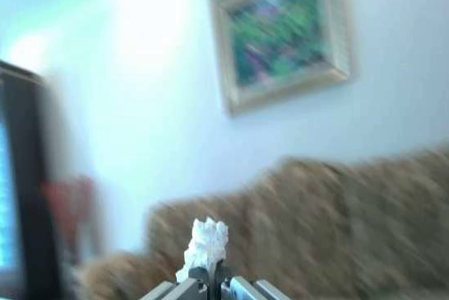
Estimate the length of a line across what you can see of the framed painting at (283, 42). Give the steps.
Physical span ~ 72.2 cm
Edges: (218, 51), (346, 34)
Apparent span = sqrt((346 - 218)**2 + (51 - 34)**2) = 129 px
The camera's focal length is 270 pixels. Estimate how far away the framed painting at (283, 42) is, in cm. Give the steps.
Depth = focal length * physical span / apparent span = 270 * 72.2 / 129 = 151.1 cm
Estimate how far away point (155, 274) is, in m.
1.367
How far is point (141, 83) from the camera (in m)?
1.954
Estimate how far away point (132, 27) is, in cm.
196.0
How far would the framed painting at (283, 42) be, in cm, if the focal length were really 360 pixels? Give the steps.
Depth = focal length * physical span / apparent span = 360 * 72.2 / 129 = 201.5 cm
